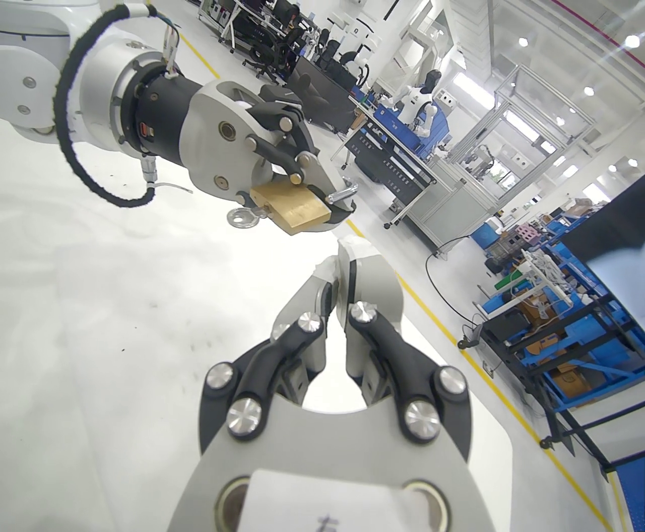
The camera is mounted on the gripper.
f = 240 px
1. For this image, determine the depth of the silver shackle at pixel (346, 190). Roughly is fine.
0.2 m
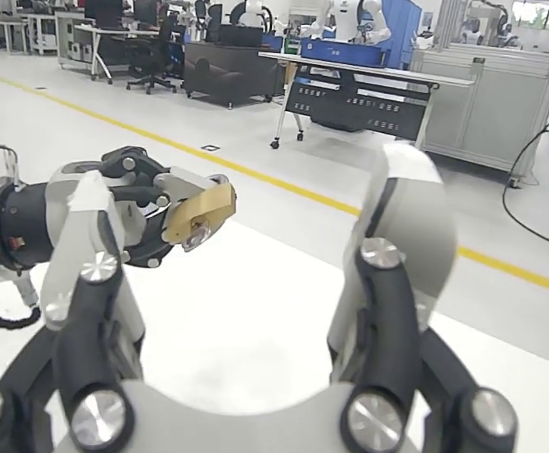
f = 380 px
2. For this image, determine the depth of the surface at (477, 44). Roughly is fine.
2.7 m
